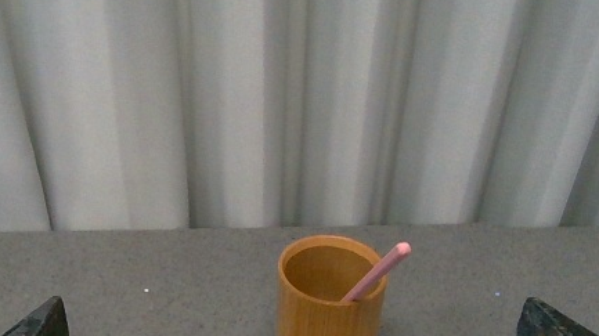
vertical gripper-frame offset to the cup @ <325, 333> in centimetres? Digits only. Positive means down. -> +22.1
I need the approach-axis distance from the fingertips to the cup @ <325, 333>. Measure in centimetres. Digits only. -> 21.6
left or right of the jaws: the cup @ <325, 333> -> right
